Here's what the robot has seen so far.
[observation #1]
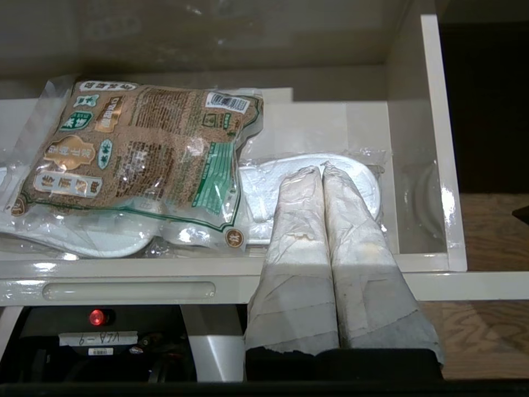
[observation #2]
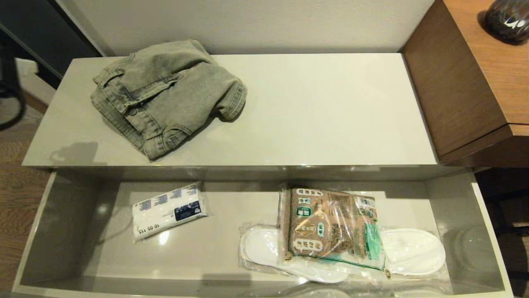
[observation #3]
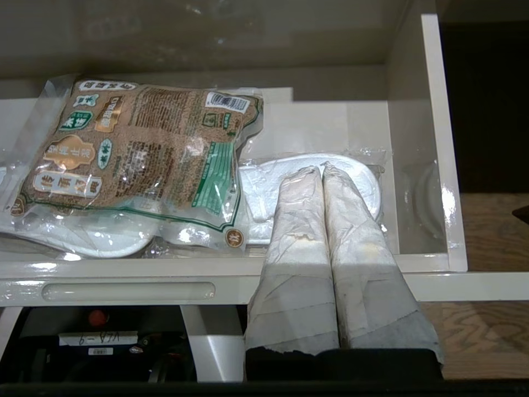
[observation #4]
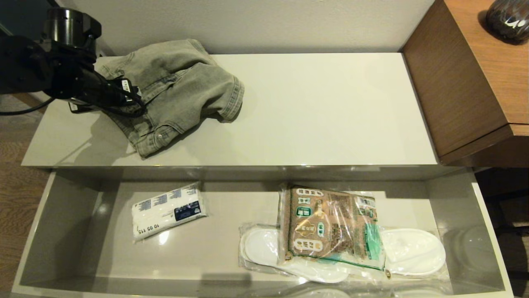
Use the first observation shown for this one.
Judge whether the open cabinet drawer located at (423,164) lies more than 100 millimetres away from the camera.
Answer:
Yes
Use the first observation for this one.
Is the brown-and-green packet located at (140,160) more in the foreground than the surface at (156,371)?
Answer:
Yes
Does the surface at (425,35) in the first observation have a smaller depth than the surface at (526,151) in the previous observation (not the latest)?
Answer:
Yes
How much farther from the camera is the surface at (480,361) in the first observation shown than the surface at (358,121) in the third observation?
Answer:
273 millimetres
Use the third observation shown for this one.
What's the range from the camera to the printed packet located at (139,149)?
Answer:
438 millimetres
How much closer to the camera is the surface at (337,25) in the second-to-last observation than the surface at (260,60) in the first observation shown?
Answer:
78 millimetres
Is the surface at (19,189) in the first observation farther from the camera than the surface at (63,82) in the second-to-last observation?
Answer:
No
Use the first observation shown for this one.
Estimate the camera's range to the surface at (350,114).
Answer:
481 millimetres
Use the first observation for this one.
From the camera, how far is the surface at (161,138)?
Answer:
442 millimetres
